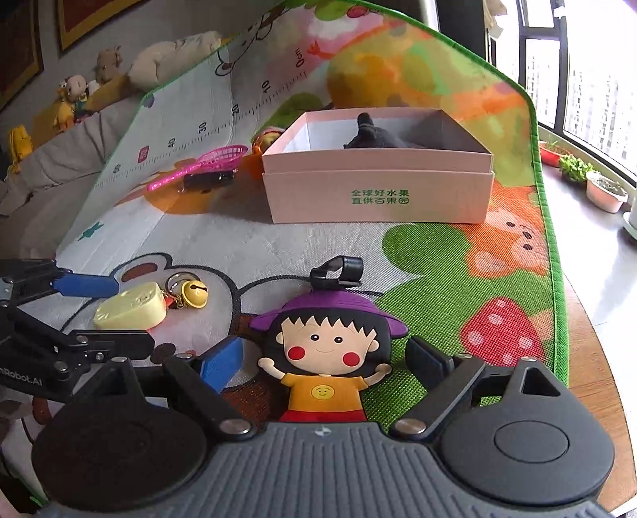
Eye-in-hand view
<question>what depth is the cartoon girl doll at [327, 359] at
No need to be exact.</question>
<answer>13 cm</answer>
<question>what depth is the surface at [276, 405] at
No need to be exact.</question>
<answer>14 cm</answer>
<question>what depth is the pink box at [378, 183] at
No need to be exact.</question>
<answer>23 cm</answer>
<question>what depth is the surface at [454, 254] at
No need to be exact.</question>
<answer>22 cm</answer>
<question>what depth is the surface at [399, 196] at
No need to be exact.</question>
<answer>24 cm</answer>
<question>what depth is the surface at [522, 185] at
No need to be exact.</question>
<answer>30 cm</answer>
